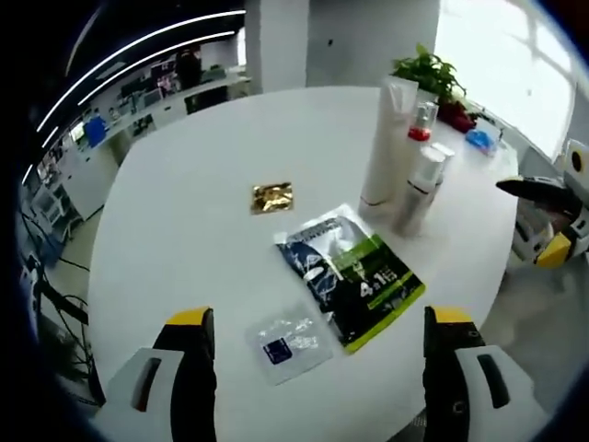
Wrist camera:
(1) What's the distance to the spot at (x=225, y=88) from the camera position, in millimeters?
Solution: 1994 mm
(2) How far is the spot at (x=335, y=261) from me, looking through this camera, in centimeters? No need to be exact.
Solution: 22 cm
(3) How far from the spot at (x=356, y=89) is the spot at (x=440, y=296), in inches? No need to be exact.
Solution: 48 in
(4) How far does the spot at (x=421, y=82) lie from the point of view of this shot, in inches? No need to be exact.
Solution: 23 in
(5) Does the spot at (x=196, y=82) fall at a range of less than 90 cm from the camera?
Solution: Nope
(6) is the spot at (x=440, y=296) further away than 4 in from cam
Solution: Yep
